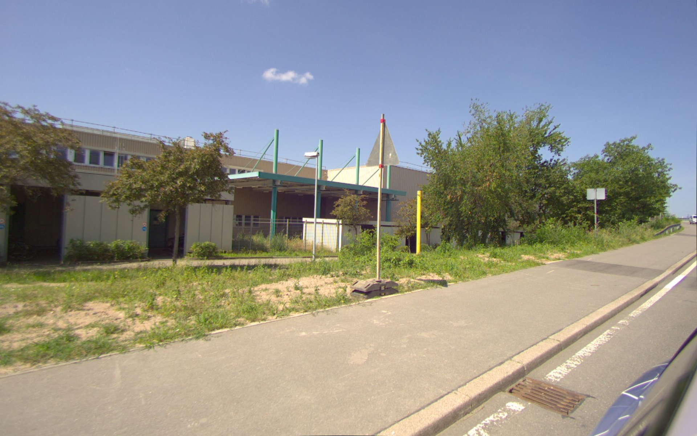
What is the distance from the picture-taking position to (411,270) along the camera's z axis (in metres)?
8.06

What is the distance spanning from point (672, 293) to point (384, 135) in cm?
660

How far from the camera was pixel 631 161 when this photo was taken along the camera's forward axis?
112 feet

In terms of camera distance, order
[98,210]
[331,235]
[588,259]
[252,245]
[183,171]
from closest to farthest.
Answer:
[588,259], [183,171], [98,210], [252,245], [331,235]

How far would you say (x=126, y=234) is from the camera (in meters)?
16.4

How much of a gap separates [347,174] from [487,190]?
31281mm

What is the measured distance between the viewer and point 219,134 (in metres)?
13.6

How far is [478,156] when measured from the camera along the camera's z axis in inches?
605

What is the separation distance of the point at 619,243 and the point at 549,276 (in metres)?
11.7

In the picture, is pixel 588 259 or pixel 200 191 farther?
pixel 200 191

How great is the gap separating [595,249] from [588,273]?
6085 millimetres

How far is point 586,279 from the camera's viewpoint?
7897 millimetres

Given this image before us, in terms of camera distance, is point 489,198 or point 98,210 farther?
point 489,198

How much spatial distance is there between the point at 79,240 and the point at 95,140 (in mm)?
21760

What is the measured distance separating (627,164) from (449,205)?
95.9ft

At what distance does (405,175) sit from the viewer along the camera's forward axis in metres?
43.6

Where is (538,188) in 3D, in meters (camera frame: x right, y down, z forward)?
(9.89, -1.25, 18.35)

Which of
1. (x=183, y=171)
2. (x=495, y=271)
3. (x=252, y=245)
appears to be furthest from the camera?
(x=252, y=245)

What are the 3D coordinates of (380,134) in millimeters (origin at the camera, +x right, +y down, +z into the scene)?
(643, -1316, 6212)

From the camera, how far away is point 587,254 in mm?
12703

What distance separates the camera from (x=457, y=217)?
55.0 ft

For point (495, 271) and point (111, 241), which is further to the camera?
point (111, 241)

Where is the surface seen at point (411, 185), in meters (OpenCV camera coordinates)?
(8.36, -3.42, 44.40)
